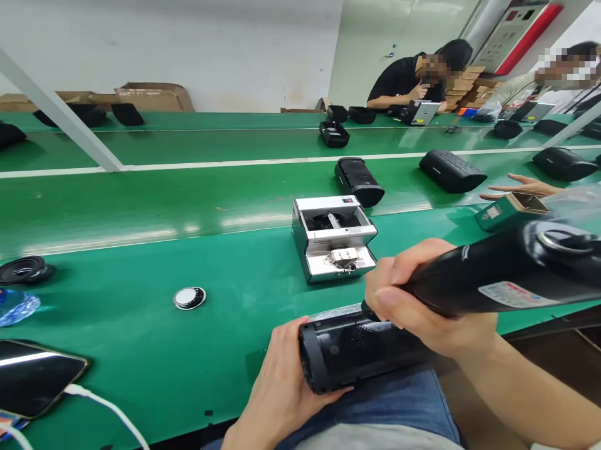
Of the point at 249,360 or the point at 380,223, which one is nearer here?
the point at 249,360

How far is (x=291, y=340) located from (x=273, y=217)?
0.357 m

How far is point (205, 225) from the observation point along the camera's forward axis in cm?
50.7

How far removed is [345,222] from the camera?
1.404ft

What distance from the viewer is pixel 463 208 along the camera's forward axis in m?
0.616

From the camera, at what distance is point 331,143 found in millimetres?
879

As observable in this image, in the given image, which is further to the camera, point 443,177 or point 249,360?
point 443,177

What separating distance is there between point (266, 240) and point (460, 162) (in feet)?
2.424

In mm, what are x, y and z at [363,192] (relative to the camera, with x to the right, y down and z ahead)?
(171, -118, 528)

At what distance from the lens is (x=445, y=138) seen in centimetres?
157.7

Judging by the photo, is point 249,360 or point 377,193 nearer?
point 249,360

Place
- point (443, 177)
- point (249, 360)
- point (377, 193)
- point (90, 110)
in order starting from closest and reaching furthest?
point (249, 360)
point (377, 193)
point (443, 177)
point (90, 110)

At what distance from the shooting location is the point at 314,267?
0.353 m

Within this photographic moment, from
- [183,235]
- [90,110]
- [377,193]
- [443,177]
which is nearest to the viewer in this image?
[183,235]

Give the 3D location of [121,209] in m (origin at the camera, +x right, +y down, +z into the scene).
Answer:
(-0.491, -0.057, 0.554)

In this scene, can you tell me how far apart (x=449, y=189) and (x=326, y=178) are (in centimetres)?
43.8

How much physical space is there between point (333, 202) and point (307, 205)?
0.171ft

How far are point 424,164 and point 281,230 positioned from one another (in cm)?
68.9

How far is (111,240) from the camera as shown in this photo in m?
0.471

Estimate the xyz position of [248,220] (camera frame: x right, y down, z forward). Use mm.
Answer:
(-135, -17, 523)

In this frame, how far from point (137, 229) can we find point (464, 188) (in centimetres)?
100.0

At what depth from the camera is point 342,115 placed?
1.244m

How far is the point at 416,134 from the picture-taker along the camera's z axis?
49.86 inches
